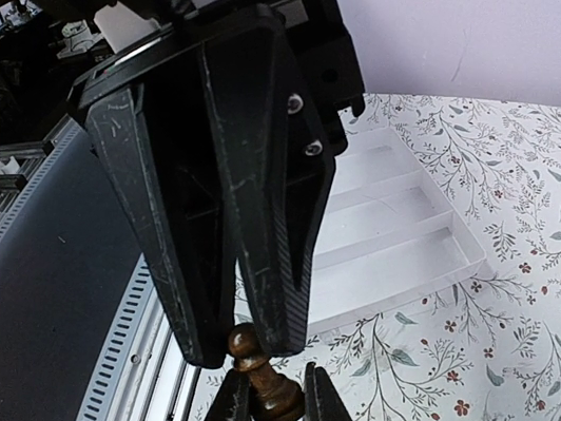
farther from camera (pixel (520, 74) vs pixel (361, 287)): pixel (520, 74)
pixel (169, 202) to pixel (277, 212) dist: 1.0 inches
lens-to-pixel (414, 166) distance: 19.2 inches
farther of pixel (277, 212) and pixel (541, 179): pixel (541, 179)
